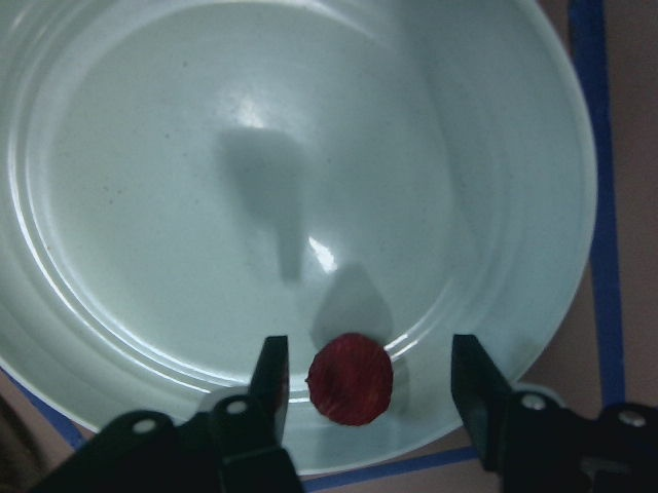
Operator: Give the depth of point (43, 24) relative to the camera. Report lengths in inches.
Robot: approx. 4.8 inches
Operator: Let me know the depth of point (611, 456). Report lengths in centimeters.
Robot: approx. 9.8 centimeters
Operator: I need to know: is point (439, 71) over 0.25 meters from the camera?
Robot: no
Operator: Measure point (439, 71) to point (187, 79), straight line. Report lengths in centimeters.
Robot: approx. 7.0 centimeters
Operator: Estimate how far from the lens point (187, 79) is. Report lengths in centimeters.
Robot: approx. 13.5 centimeters
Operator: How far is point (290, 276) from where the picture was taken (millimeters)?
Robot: approx. 168 millimeters
